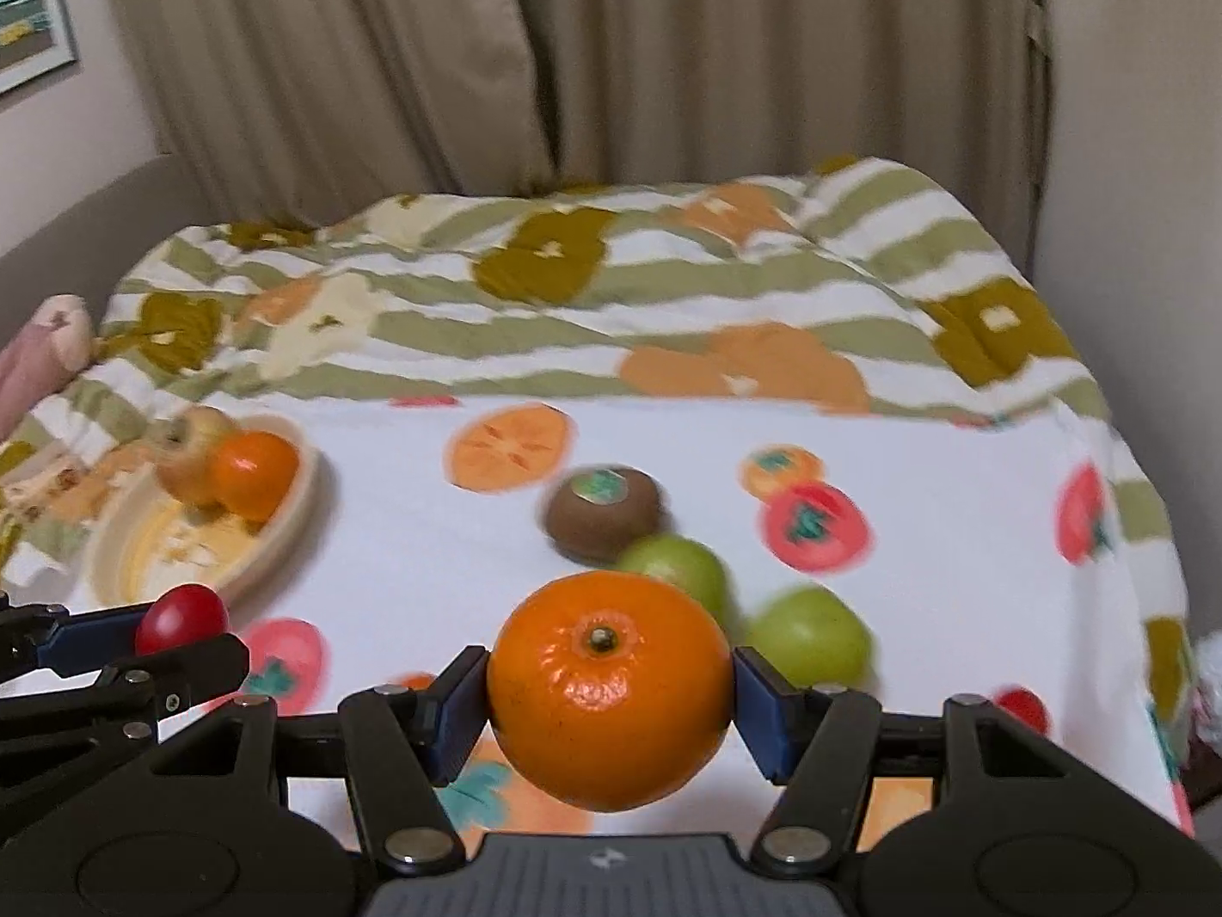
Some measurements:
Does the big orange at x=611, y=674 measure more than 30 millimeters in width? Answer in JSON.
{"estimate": true}
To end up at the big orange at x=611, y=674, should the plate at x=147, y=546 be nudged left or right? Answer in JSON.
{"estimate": "right"}
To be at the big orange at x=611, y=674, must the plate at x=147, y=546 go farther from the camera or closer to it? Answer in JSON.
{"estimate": "closer"}
